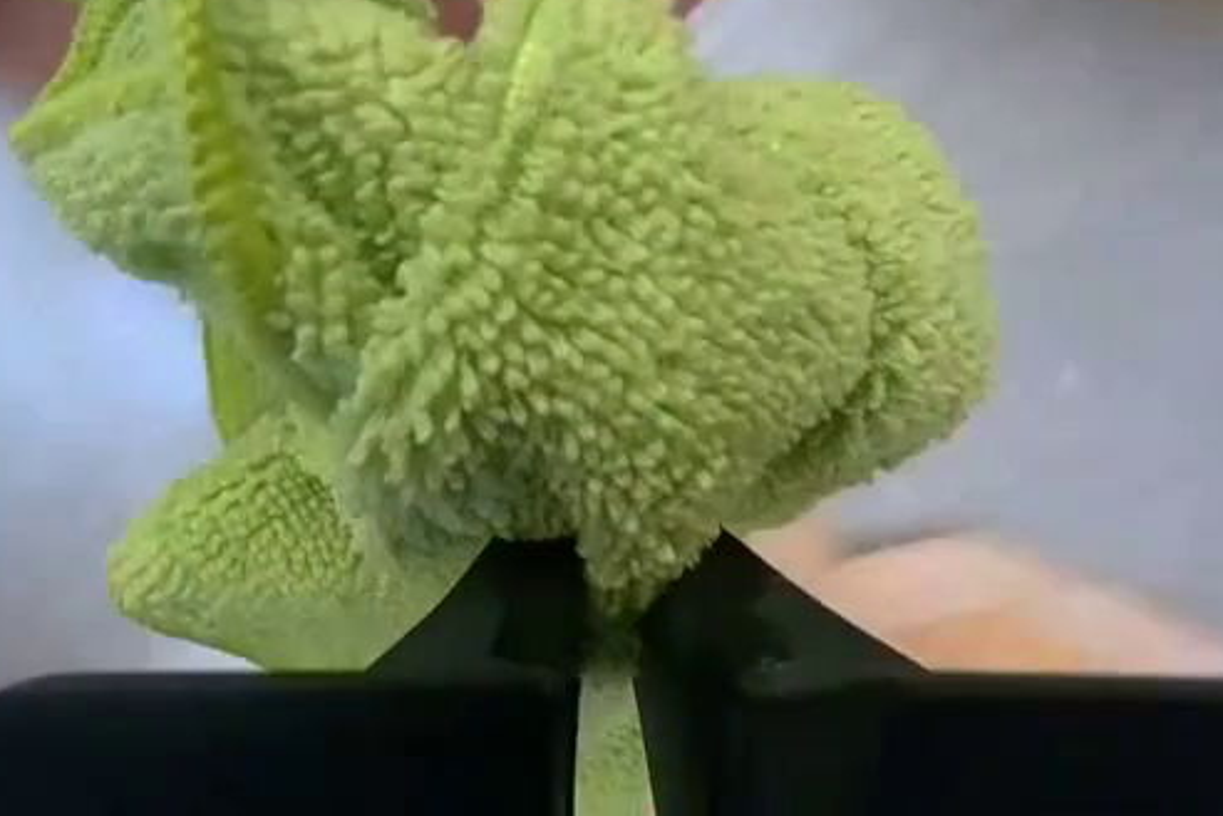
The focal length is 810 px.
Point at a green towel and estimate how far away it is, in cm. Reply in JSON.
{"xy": [581, 279], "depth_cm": 7.6}
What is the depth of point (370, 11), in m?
0.081
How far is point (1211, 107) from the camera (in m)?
0.248
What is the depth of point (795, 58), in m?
0.226
